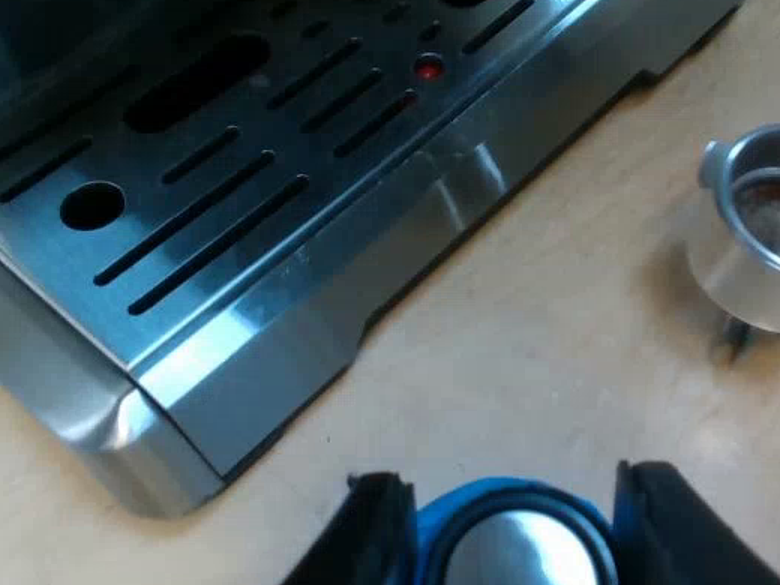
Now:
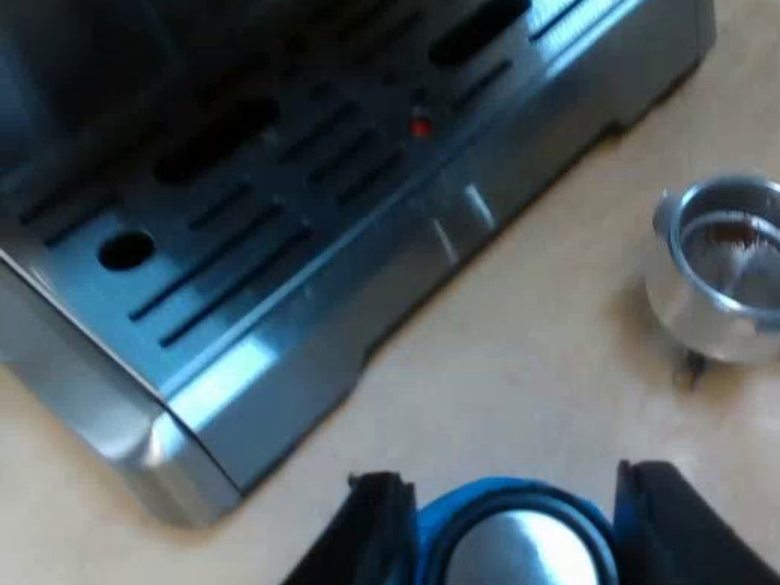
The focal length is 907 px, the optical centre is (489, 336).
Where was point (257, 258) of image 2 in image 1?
[241, 215]
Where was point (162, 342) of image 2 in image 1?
[132, 310]
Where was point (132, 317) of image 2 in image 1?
[98, 281]
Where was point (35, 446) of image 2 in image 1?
out of view
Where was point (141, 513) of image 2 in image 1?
[112, 504]
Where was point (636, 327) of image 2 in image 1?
[668, 299]
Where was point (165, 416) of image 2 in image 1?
[134, 392]
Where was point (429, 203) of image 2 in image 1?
[439, 157]
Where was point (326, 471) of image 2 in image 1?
[319, 458]
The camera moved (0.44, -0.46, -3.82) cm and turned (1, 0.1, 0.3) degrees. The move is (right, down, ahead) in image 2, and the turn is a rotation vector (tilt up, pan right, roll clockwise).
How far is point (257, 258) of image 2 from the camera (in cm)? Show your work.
In image 1: (241, 215)
Lens distortion: small
Without the rotation = (241, 215) rotated by (-1, -0.1, -0.3) degrees = (239, 232)
Parallax in y = 232 - 258 = -26 px
Pixels from centre = 232 - 336 = -104 px
Depth = (focal length × move down - pixels from centre × move ahead) / parallax = (907 × (-0.46) - (-104) × (-3.82)) / (-26) = (-417.22 - 397.28) / (-26) = -814.5 / (-26) = 31.3 cm
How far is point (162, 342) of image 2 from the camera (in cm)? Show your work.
In image 1: (132, 310)
Lens distortion: small
Without the rotation = (132, 310) rotated by (-1, -0.1, -0.3) degrees = (130, 328)
Parallax in x = 130 - 162 = -32 px
Pixels from centre = 130 - 489 = -359 px
Depth = (focal length × move right - pixels from centre × move ahead) / parallax = (907 × 0.44 - (-359) × (-3.82)) / (-32) = (399.08 - 1371.38) / (-32) = -972.3 / (-32) = 30.4 cm
